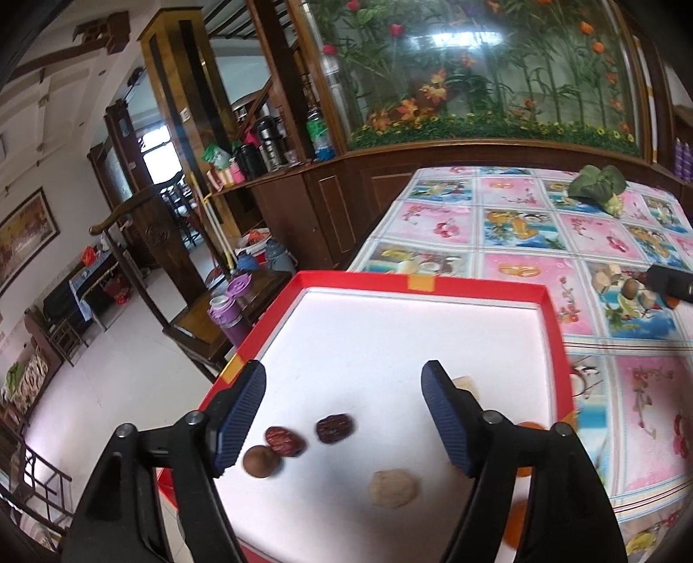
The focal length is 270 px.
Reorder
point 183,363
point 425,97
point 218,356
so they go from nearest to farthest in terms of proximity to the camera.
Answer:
point 218,356, point 425,97, point 183,363

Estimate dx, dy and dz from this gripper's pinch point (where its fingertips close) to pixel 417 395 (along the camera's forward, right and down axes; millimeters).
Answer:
(50, 54, 40)

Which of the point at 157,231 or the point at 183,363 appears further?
the point at 183,363

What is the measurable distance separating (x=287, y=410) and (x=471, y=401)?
0.503 ft

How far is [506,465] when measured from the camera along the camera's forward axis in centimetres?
5.0

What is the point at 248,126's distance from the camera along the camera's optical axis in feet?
5.36

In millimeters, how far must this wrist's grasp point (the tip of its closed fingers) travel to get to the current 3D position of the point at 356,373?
84

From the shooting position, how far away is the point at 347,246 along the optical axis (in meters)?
1.66

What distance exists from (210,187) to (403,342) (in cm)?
195.1

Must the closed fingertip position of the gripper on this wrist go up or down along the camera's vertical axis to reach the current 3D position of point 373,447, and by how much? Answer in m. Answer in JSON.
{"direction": "down", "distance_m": 0.068}

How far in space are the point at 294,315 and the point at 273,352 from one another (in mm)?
51

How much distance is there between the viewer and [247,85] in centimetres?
325.5

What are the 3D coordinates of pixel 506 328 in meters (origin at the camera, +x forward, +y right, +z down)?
(0.205, 0.144, 0.032)

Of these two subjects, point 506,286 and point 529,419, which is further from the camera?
point 506,286

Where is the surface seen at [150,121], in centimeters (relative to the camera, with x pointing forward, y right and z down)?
(272.5, -306.3, -270.7)

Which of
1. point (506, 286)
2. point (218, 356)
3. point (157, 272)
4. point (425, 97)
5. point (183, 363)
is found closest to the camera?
point (506, 286)

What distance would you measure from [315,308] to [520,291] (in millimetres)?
208

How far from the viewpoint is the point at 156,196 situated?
80.8 centimetres

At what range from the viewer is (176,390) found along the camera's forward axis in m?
1.26

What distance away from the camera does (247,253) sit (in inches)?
64.78

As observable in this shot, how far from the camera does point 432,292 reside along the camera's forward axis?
250 mm

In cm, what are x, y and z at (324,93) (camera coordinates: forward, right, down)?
(113.5, -10.5, -106.5)

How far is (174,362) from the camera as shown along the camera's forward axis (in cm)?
147.0

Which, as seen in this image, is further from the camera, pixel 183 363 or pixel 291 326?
pixel 183 363

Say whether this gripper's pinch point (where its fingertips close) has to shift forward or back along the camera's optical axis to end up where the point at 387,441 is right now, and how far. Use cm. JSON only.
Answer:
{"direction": "forward", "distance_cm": 2.7}

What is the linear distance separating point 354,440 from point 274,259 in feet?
5.08

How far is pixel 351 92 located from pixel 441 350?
1459 mm
